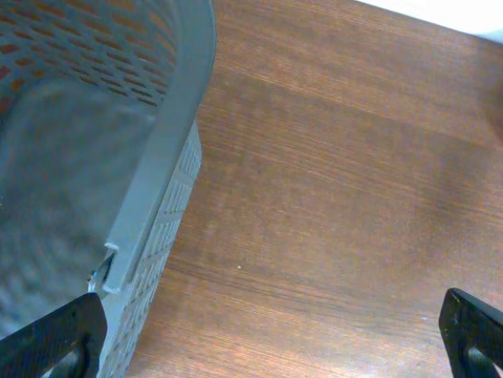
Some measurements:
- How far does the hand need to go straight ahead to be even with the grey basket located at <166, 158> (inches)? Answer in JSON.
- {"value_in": 3.0}
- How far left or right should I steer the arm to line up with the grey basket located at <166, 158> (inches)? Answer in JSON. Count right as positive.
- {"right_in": -2.0}
